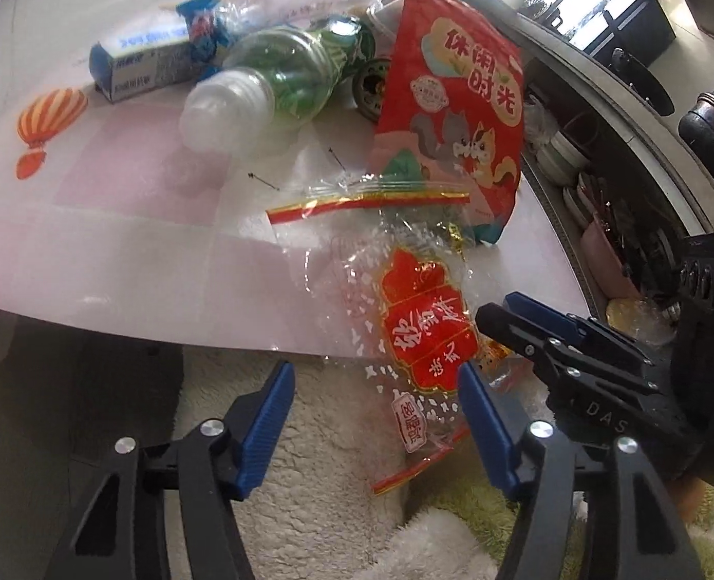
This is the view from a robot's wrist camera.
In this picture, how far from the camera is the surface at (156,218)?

11.9 centimetres

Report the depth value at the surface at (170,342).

10.0 centimetres

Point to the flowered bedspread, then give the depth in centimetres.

Not in this picture

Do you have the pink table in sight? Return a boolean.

True

